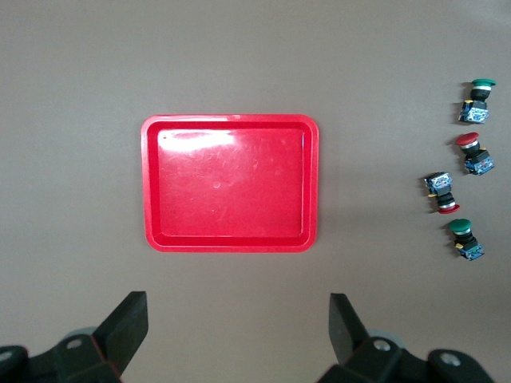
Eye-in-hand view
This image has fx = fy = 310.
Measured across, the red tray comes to 33.6 centimetres.
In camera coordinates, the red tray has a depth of 57.9 centimetres.
